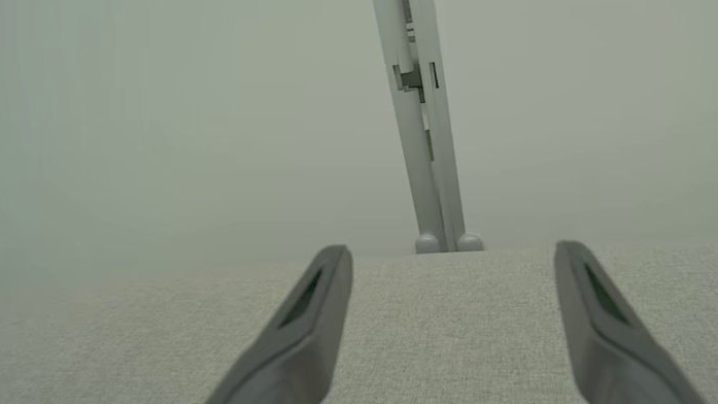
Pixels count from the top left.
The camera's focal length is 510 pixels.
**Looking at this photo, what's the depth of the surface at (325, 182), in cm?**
83.0

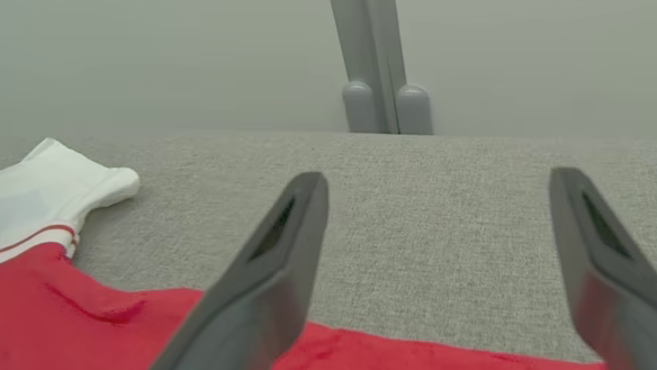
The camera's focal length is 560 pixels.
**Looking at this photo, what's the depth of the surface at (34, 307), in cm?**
27.8

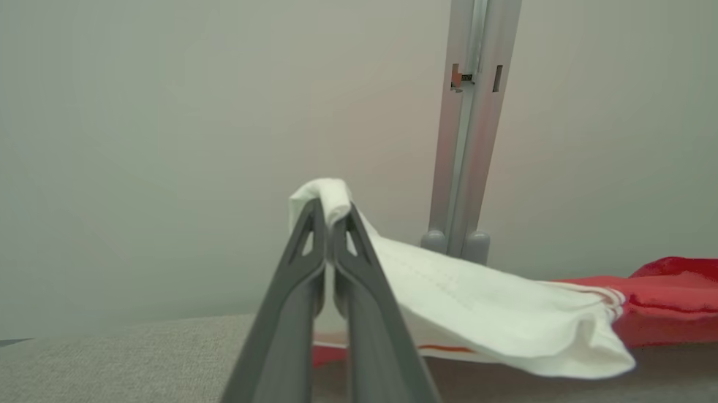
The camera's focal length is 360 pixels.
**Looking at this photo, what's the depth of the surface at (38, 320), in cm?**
57.5

